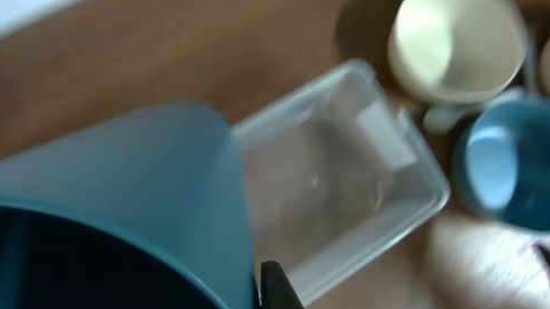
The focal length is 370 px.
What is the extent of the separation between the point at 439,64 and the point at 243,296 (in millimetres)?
544

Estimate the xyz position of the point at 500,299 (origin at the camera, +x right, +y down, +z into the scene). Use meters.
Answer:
(0.291, 0.187, 0.483)

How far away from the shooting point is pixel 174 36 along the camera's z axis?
49.6cm

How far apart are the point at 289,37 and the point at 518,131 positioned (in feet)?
1.11

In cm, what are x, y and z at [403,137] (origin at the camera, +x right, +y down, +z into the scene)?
(14.2, -1.9, 41.2)

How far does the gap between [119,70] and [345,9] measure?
0.33m

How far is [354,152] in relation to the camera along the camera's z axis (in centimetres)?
49.5

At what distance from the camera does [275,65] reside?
0.51m

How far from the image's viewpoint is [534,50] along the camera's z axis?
0.56 metres

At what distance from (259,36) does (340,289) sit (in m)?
0.35

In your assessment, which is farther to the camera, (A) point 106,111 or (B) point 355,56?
(B) point 355,56

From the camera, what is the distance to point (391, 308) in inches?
18.30

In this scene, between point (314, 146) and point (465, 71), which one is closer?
point (314, 146)

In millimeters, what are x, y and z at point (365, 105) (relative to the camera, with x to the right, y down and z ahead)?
(106, -58, 438)

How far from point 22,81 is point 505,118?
0.64m

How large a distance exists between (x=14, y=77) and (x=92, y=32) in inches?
4.58

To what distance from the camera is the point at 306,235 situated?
46.9 centimetres

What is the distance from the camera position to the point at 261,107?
49.2 cm

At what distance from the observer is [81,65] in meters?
0.47

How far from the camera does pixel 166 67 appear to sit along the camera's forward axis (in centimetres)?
48.7
